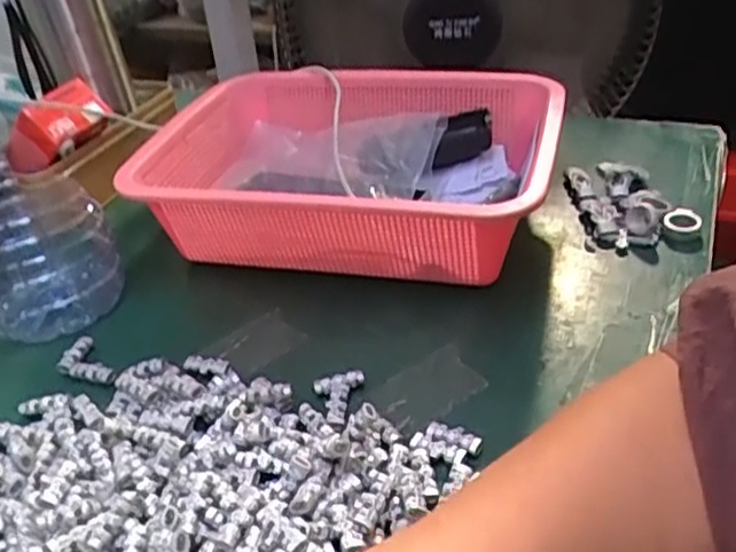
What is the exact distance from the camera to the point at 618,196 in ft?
1.853

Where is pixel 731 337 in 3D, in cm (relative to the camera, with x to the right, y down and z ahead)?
(14.3, 2.4, 28.8)

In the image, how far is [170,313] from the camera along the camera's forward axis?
512 mm

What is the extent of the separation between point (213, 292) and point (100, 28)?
0.899ft

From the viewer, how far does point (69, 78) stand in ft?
2.100

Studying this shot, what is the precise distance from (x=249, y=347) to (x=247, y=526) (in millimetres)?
154

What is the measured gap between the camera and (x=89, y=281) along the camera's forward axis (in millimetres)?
538

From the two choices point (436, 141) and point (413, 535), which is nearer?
point (413, 535)

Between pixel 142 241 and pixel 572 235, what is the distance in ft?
1.067

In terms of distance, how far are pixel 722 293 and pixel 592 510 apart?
10.4cm

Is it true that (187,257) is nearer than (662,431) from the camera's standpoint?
No

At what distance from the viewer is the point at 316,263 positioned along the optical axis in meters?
0.518

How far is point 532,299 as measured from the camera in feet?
1.592

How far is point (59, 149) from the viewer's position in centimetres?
58.3

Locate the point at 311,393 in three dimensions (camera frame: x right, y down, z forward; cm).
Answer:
(-3.3, 6.9, 42.8)

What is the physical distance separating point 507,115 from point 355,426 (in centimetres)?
28.4

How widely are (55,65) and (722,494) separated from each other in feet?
1.975

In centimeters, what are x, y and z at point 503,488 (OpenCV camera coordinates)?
(5.1, 8.0, 27.4)

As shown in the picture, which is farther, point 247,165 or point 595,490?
point 247,165

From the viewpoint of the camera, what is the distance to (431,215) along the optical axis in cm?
43.4

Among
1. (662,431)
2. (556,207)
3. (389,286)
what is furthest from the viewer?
(556,207)

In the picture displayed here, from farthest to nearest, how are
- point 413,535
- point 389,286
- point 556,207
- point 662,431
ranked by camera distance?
point 556,207
point 389,286
point 662,431
point 413,535

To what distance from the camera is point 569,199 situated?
57.5 cm
